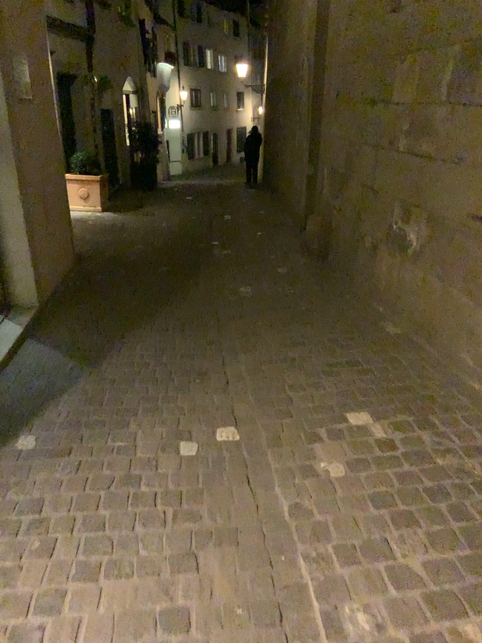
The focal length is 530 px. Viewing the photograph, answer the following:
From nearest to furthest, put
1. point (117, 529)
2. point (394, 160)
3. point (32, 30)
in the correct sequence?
point (117, 529)
point (394, 160)
point (32, 30)

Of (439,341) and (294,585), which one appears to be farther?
(439,341)

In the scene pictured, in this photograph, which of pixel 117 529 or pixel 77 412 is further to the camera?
pixel 77 412

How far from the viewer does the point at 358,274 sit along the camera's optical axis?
4.35 metres

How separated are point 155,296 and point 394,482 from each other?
8.61 feet

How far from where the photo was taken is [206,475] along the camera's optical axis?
2166 mm

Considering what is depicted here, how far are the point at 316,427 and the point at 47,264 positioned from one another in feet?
8.64

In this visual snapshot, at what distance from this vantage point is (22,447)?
2.29 m

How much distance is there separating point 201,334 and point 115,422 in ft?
3.79

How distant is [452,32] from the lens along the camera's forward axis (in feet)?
9.39

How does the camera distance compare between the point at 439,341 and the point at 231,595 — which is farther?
the point at 439,341

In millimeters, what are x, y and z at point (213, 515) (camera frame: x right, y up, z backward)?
(-97, -729, -1946)

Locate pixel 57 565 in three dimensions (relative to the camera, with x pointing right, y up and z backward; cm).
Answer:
(-58, -80, -170)

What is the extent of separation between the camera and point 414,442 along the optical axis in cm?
233

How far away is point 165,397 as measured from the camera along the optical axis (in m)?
2.75

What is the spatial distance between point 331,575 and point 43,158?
363 centimetres

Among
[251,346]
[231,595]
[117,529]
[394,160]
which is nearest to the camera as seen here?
[231,595]

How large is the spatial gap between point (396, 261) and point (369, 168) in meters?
0.87

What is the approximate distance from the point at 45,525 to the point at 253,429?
3.25ft

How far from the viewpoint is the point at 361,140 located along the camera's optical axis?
13.8ft

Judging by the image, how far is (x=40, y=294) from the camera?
3.90m

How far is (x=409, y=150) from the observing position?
11.1 ft

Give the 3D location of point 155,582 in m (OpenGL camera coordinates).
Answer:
(-0.26, -0.83, -1.65)
